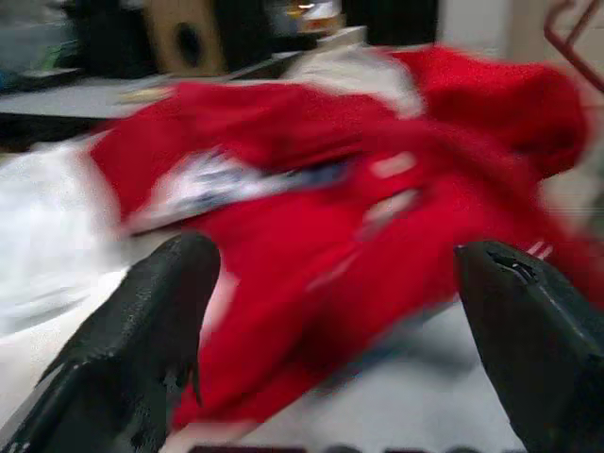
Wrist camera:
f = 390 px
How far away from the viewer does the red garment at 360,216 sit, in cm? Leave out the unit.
20.3
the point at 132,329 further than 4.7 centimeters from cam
yes
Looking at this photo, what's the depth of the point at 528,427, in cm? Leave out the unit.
7.2
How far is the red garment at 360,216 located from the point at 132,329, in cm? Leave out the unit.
15.5
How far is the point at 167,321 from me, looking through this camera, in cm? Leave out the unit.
6.9
